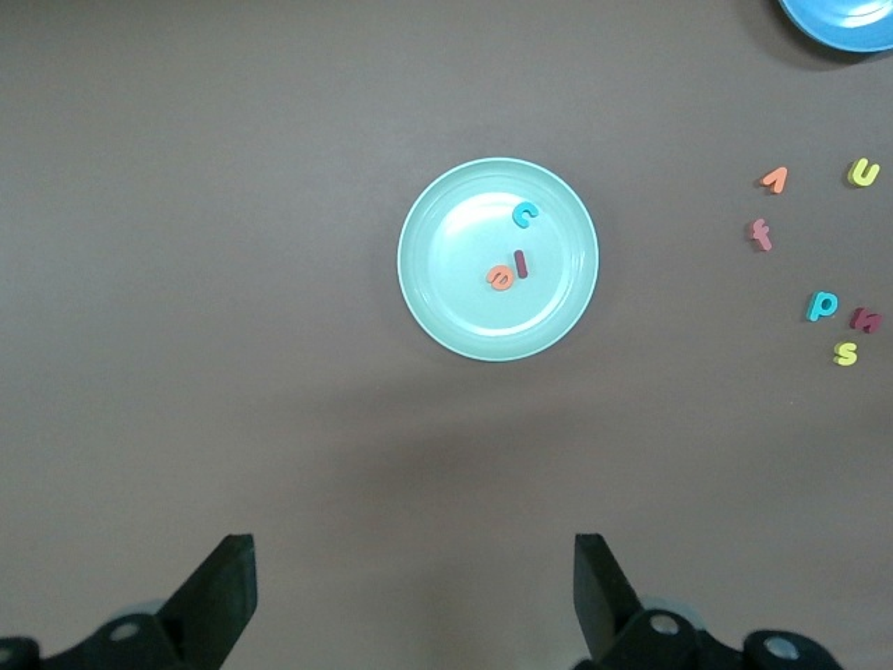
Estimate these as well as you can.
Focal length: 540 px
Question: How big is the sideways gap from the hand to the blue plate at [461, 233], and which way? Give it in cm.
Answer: 2.0 centimetres to the right.

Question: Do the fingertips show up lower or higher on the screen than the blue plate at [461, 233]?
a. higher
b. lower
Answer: b.

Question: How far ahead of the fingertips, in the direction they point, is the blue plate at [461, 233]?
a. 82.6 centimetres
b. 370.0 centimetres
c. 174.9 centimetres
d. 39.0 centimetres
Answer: d.

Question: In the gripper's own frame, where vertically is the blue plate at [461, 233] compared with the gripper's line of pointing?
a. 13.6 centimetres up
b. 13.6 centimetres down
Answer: a.

